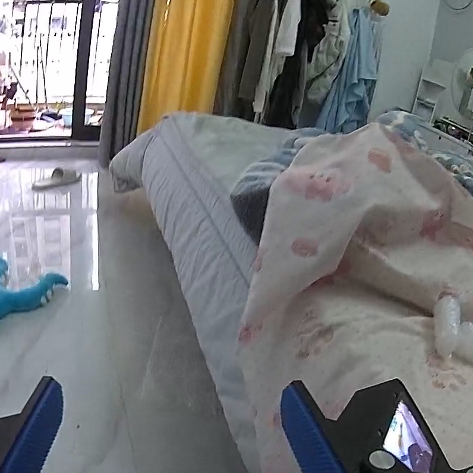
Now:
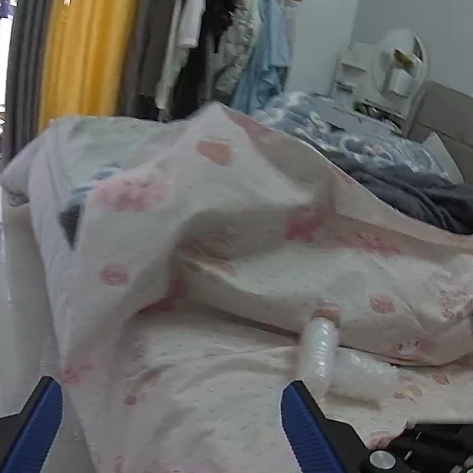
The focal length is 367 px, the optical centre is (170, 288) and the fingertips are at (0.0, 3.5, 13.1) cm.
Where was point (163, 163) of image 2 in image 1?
[339, 164]
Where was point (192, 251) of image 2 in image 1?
[362, 236]
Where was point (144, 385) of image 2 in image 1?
[318, 340]
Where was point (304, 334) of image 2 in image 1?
[436, 308]
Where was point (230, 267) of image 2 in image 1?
[385, 252]
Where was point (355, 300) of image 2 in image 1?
[467, 287]
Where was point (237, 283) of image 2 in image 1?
[393, 264]
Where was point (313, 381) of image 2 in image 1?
[447, 339]
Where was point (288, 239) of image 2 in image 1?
[421, 236]
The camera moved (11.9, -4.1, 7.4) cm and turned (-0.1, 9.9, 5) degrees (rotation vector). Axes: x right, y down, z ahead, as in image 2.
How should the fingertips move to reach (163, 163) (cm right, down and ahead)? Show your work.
Same point in image 1: (339, 164)
Lens distortion: too large to triangulate
Depth by eye ≈ 31.2 cm
Right of the camera ≈ -0.6 cm
Down from the camera ≈ -11.1 cm
Offset = (right, down, depth) − fingertips = (-0.6, -11.1, 31.2) − (0.0, 3.5, 13.1) = (-0.6, -14.6, 18.1) cm
Would the fingertips close on that exact spot? no
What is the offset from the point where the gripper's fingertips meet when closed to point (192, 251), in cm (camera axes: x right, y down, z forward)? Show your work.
Same point in image 1: (362, 236)
Lens distortion: too large to triangulate
Depth by eye ≈ 30.8 cm
Right of the camera = (x − centre x) × depth ÷ focal length = (192 − 170) × 30.8 ÷ 367 = 1.8 cm
Down from the camera = (y − centre y) × depth ÷ focal length = (251 − 288) × 30.8 ÷ 367 = -3.1 cm
Offset = (right, down, depth) − fingertips = (1.8, -3.1, 30.8) − (0.0, 3.5, 13.1) = (1.8, -6.6, 17.7) cm
Would the fingertips close on that exact spot? no
